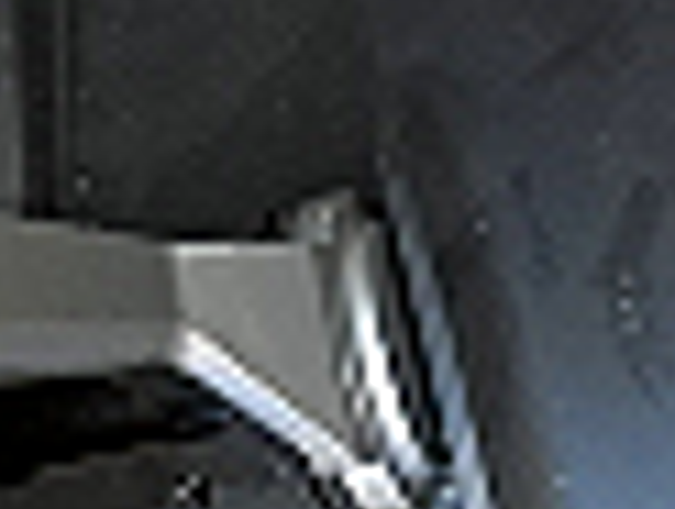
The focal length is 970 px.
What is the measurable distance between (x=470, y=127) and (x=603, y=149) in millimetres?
56

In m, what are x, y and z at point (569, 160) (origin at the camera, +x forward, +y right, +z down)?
(0.413, 0.096, -0.039)

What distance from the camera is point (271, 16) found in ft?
1.672

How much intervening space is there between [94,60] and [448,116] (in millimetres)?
224

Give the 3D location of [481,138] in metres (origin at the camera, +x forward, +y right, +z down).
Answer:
(0.426, 0.061, -0.051)

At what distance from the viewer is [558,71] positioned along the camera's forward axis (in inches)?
16.61

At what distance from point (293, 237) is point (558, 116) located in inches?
5.34

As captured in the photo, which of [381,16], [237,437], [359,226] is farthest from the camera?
[381,16]

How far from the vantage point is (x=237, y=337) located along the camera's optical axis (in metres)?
0.279

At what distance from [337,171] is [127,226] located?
11.7 cm

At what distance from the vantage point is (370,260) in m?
0.358

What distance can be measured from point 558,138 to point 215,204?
17.2 cm

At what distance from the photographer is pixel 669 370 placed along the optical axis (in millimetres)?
386

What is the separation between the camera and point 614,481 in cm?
38.3

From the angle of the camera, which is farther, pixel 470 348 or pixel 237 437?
pixel 470 348

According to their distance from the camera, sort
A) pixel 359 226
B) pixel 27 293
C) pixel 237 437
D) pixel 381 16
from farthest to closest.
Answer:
pixel 381 16 > pixel 359 226 > pixel 237 437 > pixel 27 293

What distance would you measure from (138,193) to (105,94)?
69 millimetres

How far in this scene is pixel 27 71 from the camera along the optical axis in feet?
1.716

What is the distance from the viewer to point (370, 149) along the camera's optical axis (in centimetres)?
46.9

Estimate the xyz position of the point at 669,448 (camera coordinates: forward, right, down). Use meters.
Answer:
(0.381, 0.125, 0.073)

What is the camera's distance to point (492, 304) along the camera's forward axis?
1.342 feet
